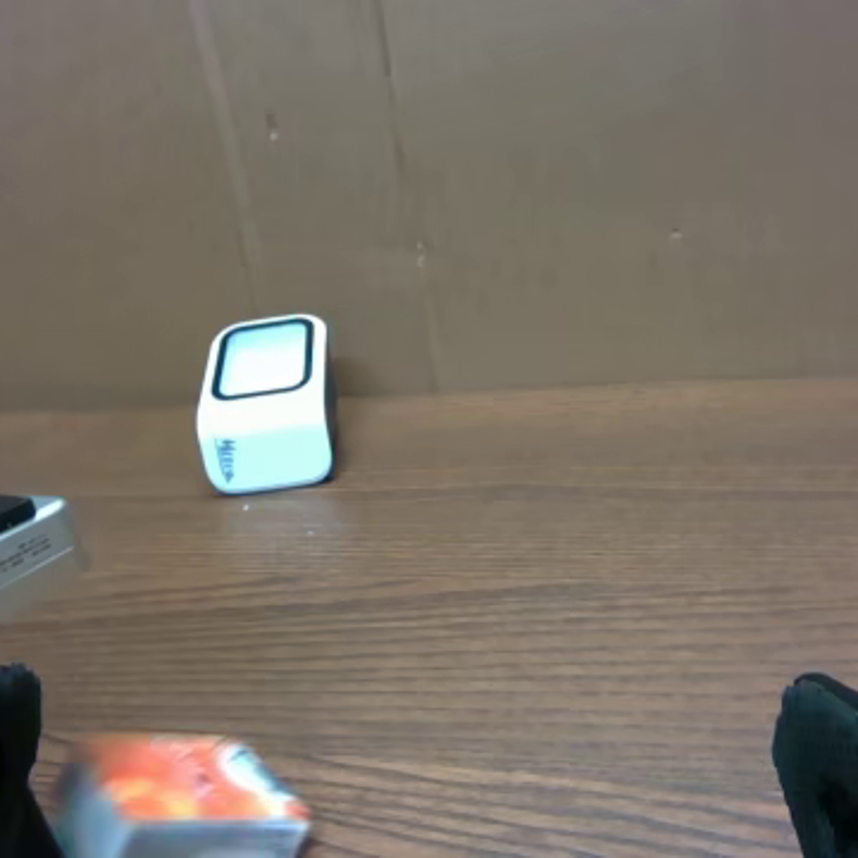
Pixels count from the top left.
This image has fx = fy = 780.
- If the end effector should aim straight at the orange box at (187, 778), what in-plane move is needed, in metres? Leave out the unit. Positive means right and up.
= -0.08, -0.15
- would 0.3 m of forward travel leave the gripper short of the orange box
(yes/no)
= no
